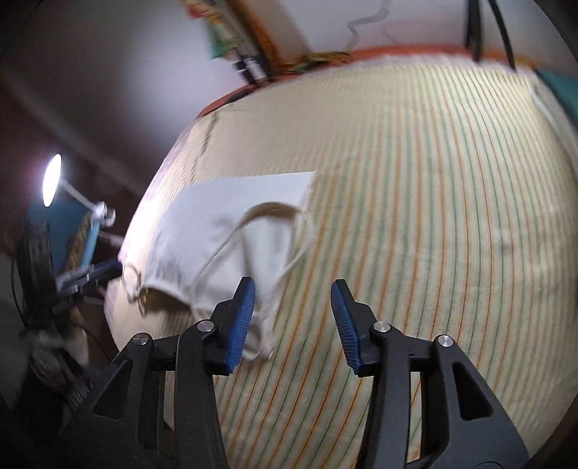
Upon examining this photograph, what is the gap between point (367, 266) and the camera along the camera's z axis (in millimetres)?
157

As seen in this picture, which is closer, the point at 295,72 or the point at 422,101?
the point at 422,101

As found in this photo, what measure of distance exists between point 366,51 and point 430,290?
0.406 m

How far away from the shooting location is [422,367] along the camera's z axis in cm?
6.4

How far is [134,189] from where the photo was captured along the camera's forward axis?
4.668 ft

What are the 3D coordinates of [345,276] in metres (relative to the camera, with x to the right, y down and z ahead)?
(0.042, 0.030, 0.162)

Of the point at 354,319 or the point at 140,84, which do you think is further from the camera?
the point at 140,84

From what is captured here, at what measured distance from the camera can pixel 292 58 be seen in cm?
35.3

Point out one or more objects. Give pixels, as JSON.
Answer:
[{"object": "undershirt", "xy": [224, 231]}, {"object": "desk lamp", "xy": [52, 180]}]

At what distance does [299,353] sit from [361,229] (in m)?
0.107

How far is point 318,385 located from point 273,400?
0.137 feet

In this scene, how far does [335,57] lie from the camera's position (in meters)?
0.319

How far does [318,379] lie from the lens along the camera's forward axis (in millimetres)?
138

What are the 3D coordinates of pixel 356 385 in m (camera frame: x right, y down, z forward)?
(0.046, 0.101, 0.124)

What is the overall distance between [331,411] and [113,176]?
77.55 inches

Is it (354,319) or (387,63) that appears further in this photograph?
(387,63)

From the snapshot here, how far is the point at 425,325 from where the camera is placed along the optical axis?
0.118 metres

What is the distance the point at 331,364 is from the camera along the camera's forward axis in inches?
5.48
